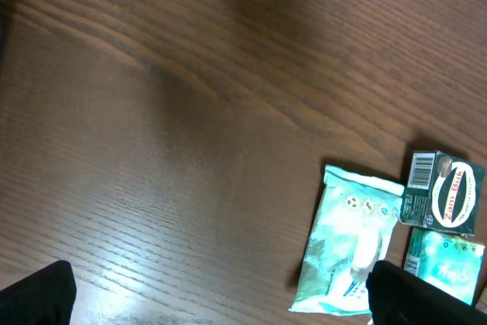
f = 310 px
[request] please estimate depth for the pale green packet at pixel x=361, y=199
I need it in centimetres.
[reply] 24.5 cm.
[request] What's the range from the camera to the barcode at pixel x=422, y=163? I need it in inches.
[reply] 10.2 in.
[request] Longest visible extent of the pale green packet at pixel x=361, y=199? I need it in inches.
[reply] 4.6 in.
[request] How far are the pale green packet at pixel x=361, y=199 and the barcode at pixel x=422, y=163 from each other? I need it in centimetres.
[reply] 6.7 cm.
